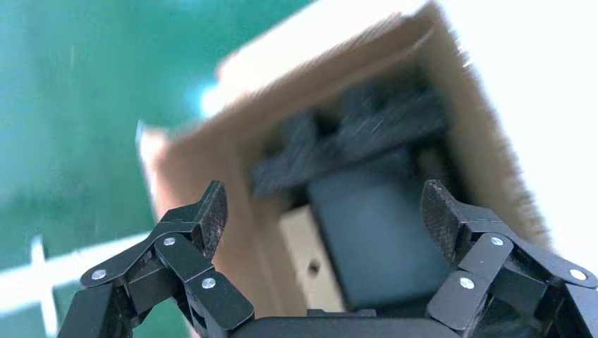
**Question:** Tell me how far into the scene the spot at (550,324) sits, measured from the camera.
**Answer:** 9.0 cm

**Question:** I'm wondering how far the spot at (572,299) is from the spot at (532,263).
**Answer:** 1.6 cm

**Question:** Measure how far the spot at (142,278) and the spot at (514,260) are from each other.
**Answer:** 12.1 cm

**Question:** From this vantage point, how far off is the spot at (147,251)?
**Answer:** 10.4 cm

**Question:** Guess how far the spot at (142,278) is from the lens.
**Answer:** 9.5 cm

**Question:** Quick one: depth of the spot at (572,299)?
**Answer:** 8.2 cm

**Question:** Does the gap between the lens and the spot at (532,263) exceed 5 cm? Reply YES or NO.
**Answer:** YES

